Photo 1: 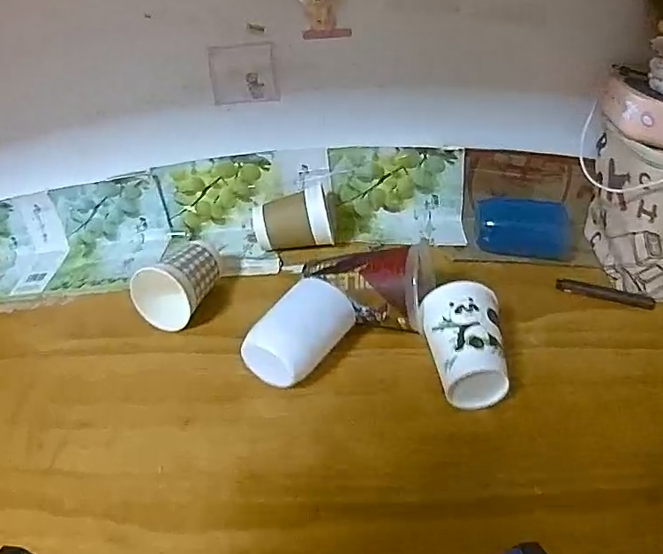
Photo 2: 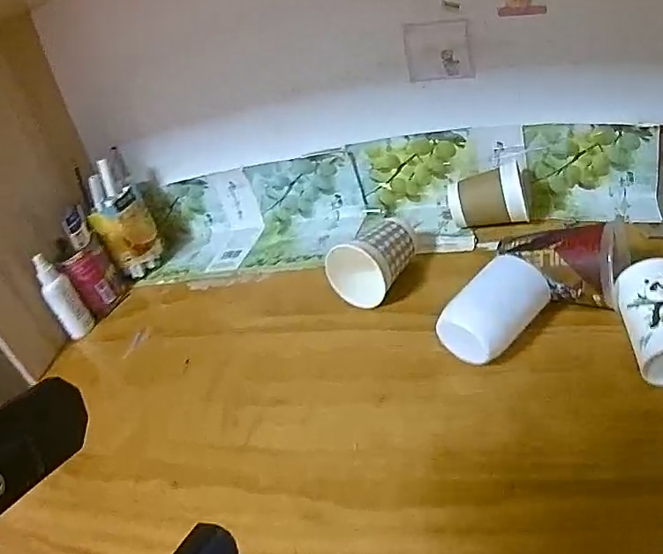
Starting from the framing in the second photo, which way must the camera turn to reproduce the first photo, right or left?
right
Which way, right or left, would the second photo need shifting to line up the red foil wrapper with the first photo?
left
